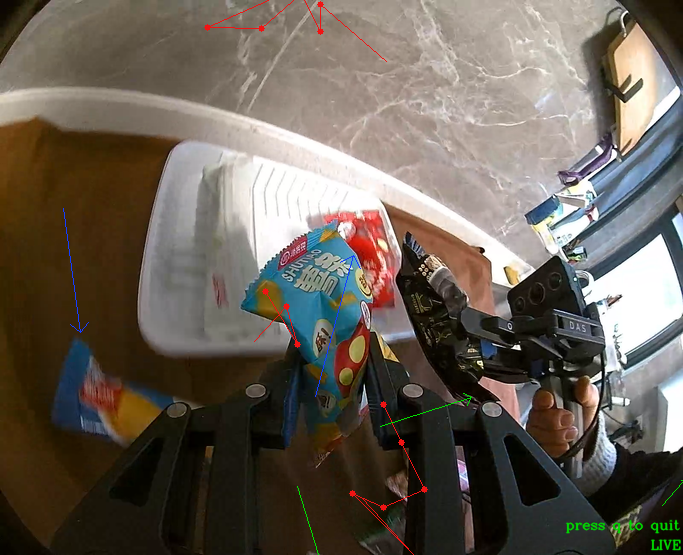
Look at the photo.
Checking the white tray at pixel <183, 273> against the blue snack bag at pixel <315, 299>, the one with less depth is the blue snack bag.
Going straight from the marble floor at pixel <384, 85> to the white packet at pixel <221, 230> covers 22.5 cm.
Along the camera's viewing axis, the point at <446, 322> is 16.6 cm out.
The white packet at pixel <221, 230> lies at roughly 22.0 cm from the camera.
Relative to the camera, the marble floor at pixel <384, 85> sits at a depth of 22.6 cm.
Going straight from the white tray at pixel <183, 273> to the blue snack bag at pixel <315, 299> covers 15.4 cm.
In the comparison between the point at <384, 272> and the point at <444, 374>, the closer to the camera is the point at <444, 374>.
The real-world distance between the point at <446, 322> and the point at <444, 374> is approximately 3.7 cm.
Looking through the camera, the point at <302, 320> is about 8.4 cm away.
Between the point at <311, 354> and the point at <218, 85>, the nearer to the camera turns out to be the point at <311, 354>.
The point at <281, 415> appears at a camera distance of 6.8 cm.
